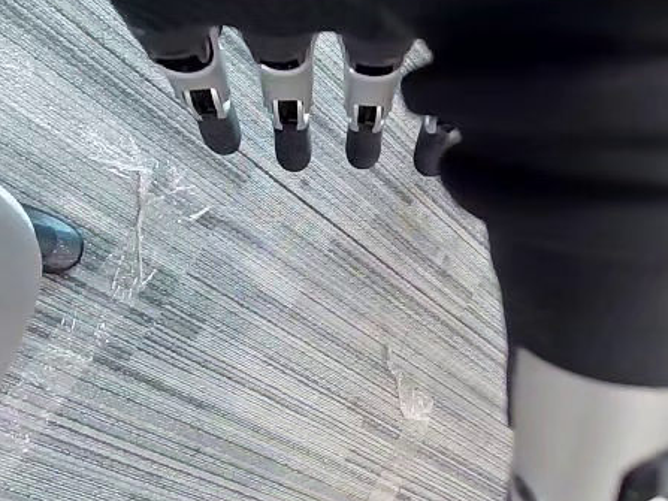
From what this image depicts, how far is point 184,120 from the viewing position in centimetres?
56.9

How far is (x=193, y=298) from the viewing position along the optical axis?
0.593 m

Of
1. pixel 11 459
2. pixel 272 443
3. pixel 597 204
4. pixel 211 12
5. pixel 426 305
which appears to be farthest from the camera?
pixel 426 305

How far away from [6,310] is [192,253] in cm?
38.6

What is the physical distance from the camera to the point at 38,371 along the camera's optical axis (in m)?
0.517

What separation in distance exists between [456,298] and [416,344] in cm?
11.8

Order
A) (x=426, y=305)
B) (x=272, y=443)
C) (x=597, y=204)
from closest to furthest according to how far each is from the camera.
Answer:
1. (x=597, y=204)
2. (x=272, y=443)
3. (x=426, y=305)

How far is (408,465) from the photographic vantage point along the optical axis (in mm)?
794

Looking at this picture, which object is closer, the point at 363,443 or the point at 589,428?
the point at 589,428

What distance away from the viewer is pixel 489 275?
0.861 metres

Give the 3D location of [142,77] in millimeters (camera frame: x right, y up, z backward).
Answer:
(-232, 210, -543)

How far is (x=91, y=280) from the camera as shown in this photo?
535 mm

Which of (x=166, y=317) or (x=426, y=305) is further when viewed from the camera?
(x=426, y=305)

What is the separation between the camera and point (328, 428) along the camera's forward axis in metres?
0.710

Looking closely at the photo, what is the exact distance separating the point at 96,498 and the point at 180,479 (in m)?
0.098

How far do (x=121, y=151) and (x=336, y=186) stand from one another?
299 millimetres

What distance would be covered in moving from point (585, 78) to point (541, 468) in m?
0.053

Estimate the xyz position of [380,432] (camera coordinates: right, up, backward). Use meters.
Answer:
(0.077, -0.305, -0.759)

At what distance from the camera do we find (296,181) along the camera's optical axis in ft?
2.142

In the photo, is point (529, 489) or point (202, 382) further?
point (202, 382)

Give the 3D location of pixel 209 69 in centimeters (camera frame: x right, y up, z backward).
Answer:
(-3.5, 5.1, -12.5)

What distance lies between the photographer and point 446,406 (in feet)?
2.719
